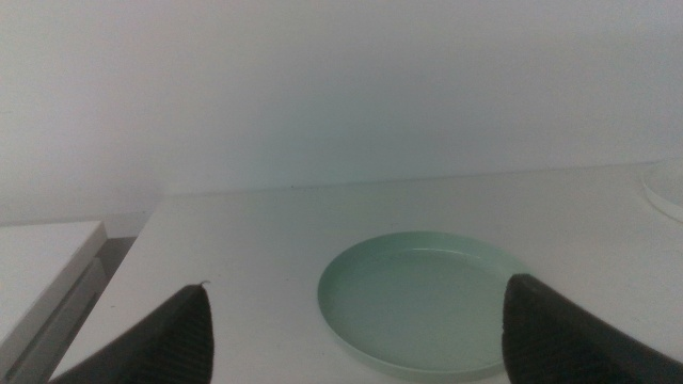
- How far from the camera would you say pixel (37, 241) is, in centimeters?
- 56.2 cm
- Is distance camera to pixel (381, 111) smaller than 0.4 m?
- nope
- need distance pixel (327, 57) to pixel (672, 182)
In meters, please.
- 0.459 m
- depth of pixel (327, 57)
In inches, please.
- 22.6 in
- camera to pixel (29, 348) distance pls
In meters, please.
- 0.430 m
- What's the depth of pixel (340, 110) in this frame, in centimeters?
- 60.5 cm
